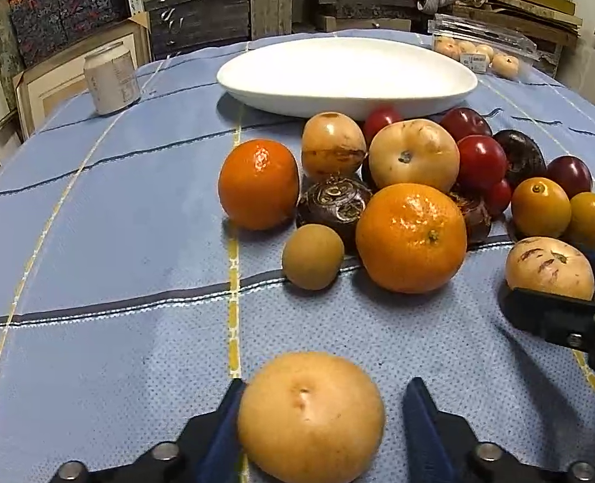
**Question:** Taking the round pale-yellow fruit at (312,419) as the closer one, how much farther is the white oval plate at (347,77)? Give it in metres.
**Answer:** 0.275 metres

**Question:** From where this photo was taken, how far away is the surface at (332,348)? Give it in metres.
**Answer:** 0.134 metres

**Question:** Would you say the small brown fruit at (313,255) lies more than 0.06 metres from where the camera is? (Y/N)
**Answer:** Y

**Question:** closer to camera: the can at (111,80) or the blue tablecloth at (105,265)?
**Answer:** the blue tablecloth

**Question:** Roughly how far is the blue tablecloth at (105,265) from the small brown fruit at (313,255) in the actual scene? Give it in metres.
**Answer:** 0.127 metres

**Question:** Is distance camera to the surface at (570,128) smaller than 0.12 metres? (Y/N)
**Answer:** N

